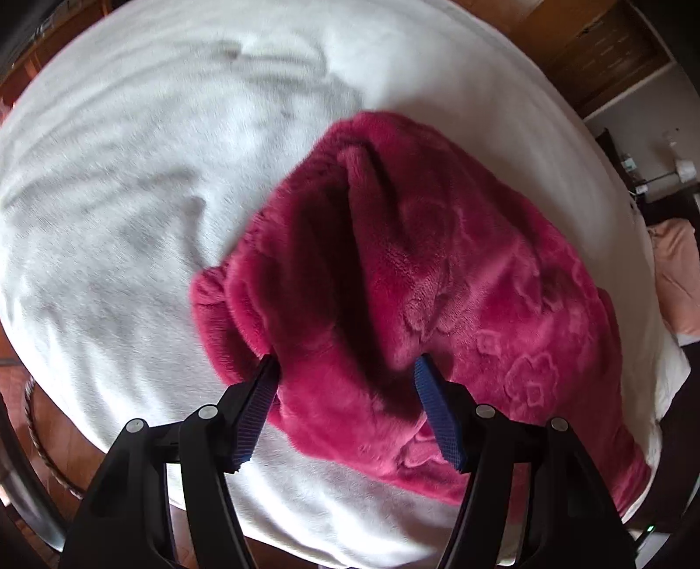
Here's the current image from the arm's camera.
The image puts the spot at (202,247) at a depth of 17 cm.
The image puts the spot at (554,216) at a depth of 22 cm.
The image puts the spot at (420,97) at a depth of 20 cm.
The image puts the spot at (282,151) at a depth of 19 cm.
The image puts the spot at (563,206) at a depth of 23 cm.
